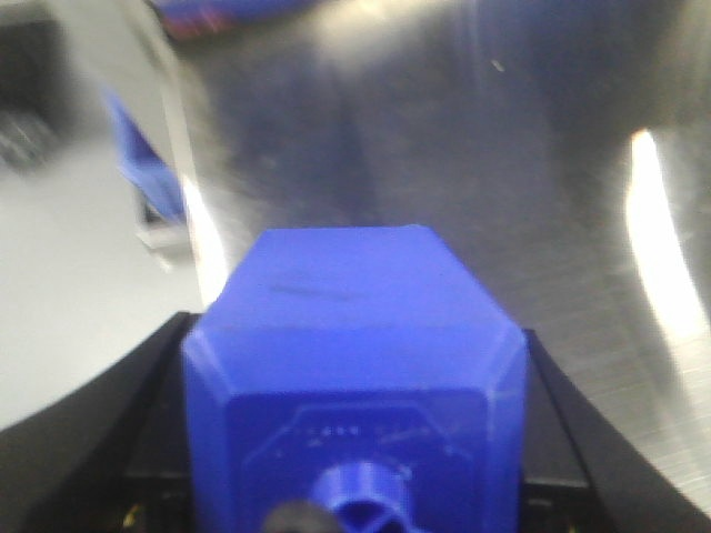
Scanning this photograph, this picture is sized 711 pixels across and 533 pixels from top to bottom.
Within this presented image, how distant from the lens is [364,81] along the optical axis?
43.4 centimetres

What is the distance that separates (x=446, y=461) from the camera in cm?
6.9

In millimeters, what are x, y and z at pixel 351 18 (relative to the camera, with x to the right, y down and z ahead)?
(6, -186, 462)

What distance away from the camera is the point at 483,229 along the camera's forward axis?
1.234ft

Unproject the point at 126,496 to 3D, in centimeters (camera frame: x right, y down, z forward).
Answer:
(-2.9, 3.3, 7.3)

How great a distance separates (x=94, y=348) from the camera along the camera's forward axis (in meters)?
1.054

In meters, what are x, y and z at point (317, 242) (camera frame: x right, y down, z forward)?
(-0.006, 0.000, 0.124)

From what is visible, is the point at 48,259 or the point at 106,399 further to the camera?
the point at 48,259

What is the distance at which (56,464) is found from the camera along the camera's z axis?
63 mm

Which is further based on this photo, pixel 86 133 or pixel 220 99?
pixel 86 133

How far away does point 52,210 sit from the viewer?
1.145 metres

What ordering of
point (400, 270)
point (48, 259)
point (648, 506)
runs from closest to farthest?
point (648, 506)
point (400, 270)
point (48, 259)

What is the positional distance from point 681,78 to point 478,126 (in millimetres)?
164

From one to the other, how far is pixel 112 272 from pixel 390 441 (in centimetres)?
112.2

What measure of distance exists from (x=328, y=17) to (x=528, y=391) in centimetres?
43.2

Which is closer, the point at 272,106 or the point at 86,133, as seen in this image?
the point at 272,106

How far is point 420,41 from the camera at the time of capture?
45.0 centimetres

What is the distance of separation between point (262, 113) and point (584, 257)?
9.96 inches

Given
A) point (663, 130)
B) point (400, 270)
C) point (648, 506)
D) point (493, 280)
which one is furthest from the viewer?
point (663, 130)

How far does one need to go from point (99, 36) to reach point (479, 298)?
423 millimetres

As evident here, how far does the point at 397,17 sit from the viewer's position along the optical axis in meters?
0.462

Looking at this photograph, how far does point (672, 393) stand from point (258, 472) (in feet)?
1.099

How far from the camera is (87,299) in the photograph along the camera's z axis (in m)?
1.080
